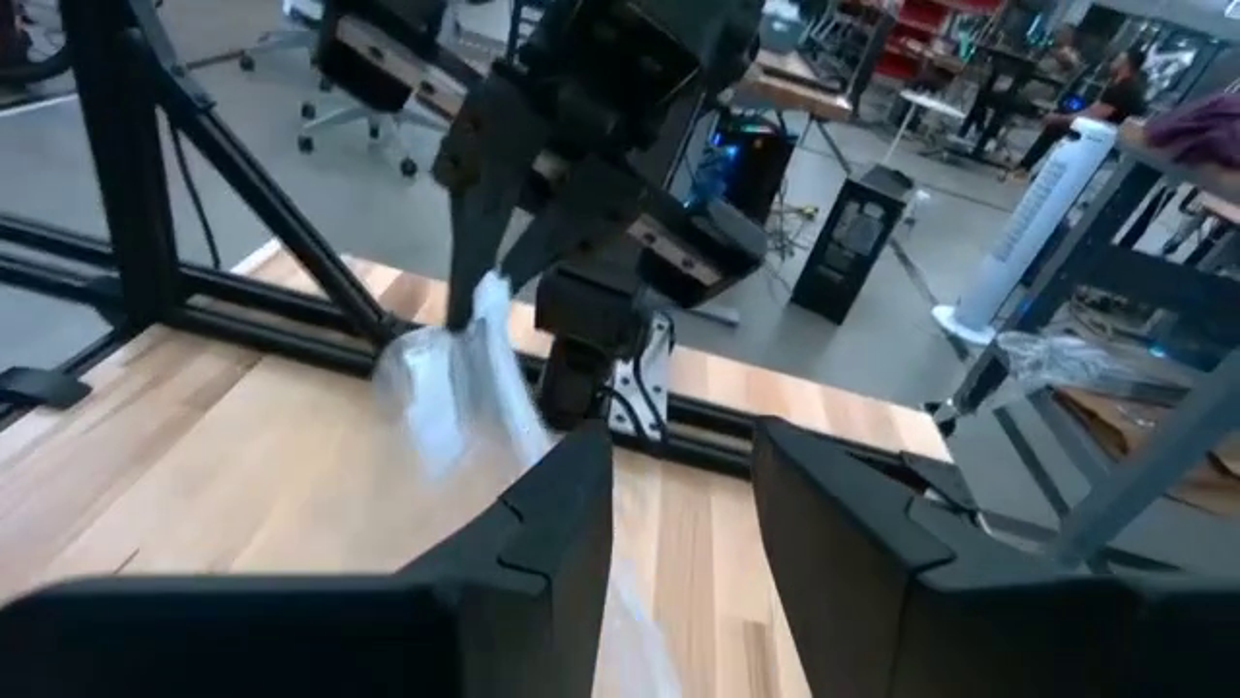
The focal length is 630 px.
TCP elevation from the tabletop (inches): 12
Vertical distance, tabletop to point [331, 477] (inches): 0
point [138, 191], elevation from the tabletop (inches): 5
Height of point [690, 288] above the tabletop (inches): 10
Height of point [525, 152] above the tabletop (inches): 12
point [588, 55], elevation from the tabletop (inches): 13
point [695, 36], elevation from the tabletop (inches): 14
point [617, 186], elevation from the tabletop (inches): 12
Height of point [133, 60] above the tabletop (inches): 9
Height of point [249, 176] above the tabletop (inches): 6
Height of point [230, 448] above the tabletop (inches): 0
